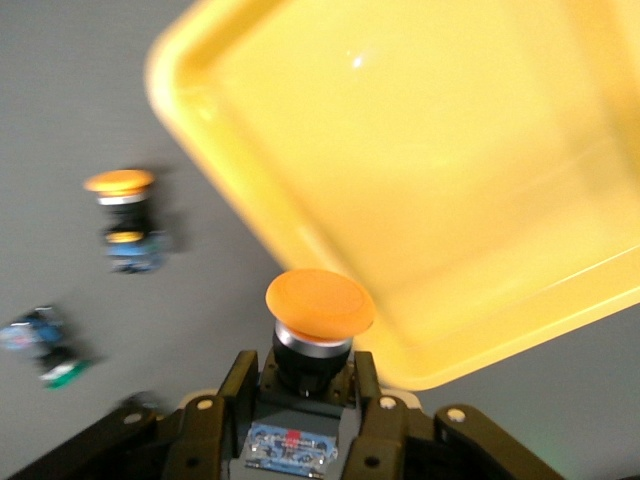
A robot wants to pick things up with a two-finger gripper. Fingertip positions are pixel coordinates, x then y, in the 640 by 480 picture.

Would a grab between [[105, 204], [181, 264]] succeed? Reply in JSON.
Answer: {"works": true}

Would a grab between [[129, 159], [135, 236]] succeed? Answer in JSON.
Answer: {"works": false, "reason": "finger_hits_object"}

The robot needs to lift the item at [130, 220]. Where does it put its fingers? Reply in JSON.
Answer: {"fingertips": [[108, 216], [166, 220]]}

